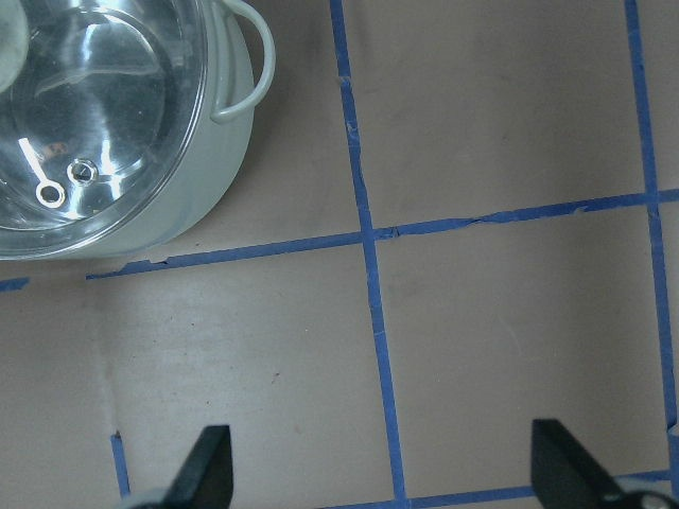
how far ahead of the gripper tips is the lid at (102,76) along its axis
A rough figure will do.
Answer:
The lid at (102,76): 8 inches.
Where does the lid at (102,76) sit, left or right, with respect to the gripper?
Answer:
For the lid at (102,76), it's left.
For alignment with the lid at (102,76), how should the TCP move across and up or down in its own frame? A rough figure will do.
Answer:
Shift 7 inches left and 7 inches up.
